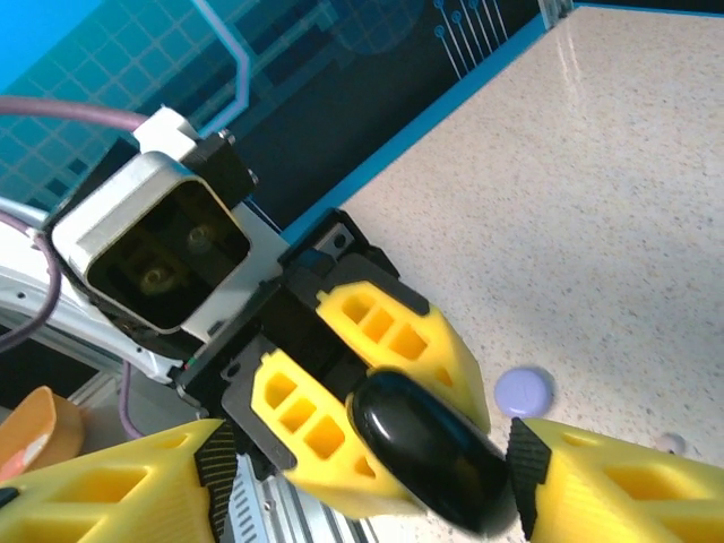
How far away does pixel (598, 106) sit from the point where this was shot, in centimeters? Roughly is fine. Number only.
58
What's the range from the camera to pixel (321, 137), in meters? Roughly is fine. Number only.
0.76
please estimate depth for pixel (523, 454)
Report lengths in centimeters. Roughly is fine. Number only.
8
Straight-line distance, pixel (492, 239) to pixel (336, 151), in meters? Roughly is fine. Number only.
0.36
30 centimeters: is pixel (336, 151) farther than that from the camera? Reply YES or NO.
YES
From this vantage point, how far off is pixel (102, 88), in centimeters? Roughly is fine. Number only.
59
